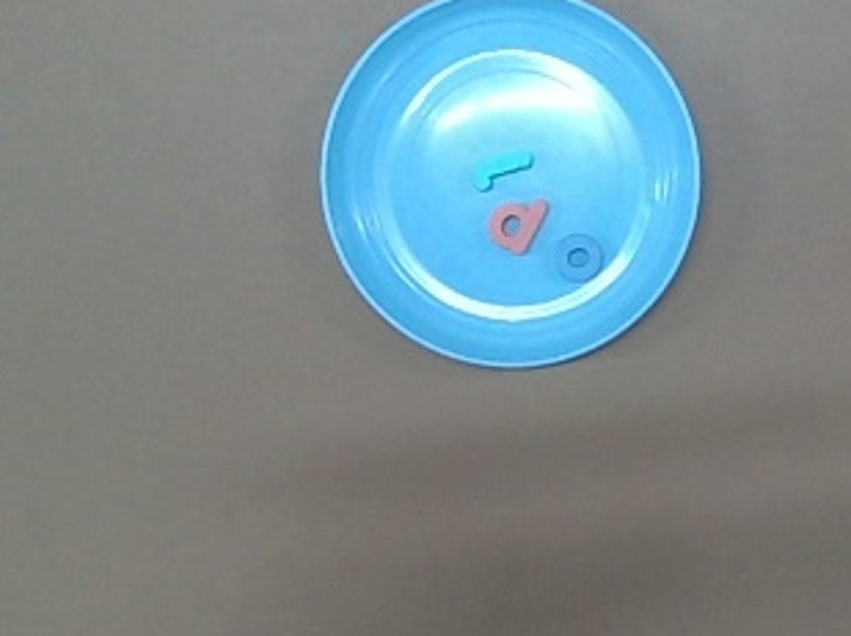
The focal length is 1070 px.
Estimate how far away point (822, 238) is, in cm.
58.4
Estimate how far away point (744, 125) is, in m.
0.576
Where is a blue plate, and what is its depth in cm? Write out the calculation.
Location: (510, 141)
Endpoints: (323, 177), (698, 177)
Apparent span = 698 − 323 = 375 px
True span ≈ 19.6 cm
Distance from the camera = focal length × true span / apparent span = 1070 × 19.6 / 375 = 55.9 cm
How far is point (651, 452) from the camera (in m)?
0.599
